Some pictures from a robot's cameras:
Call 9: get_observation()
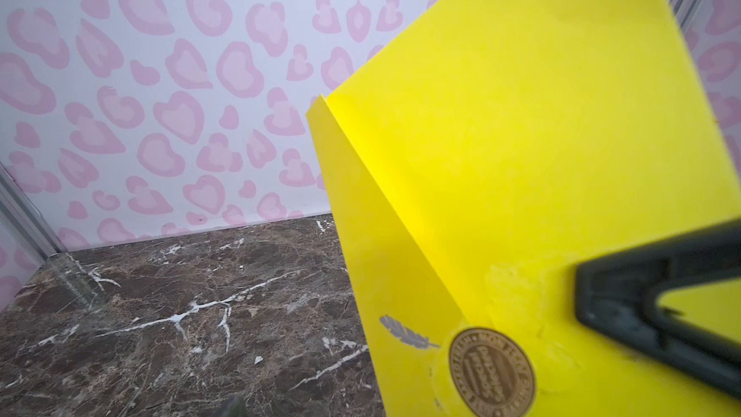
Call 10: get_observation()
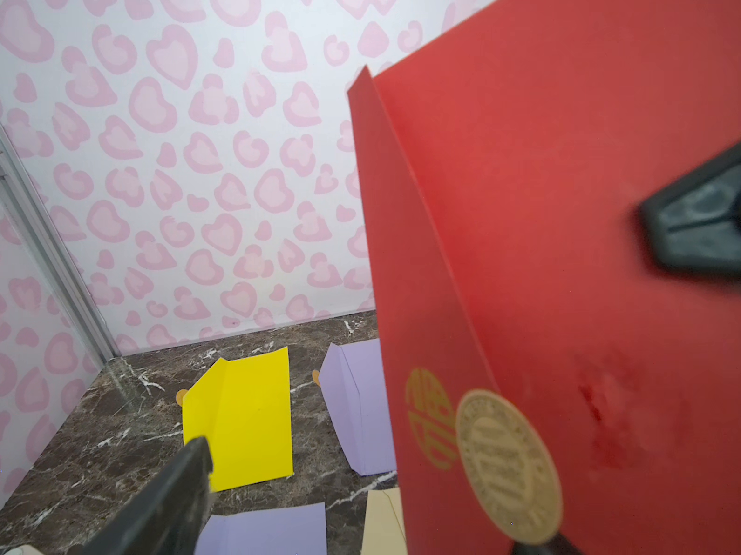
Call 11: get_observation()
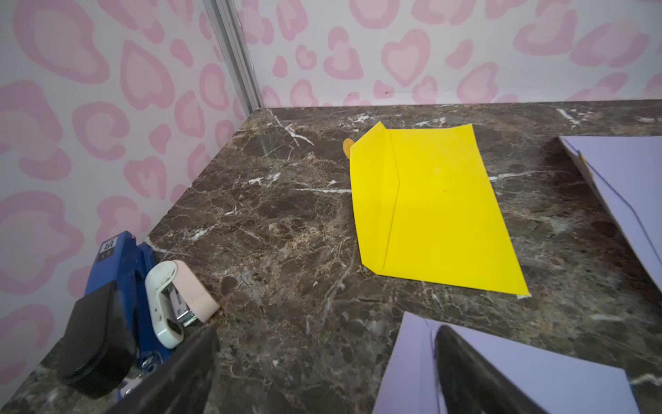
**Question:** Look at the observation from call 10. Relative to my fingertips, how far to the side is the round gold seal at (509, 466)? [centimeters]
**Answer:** Right: 3.8 cm.

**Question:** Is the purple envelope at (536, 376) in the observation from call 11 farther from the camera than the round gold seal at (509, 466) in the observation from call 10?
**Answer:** Yes.

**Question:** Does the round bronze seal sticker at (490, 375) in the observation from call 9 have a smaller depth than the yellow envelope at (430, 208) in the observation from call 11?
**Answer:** Yes.

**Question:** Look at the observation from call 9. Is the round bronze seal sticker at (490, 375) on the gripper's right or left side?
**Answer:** Right.

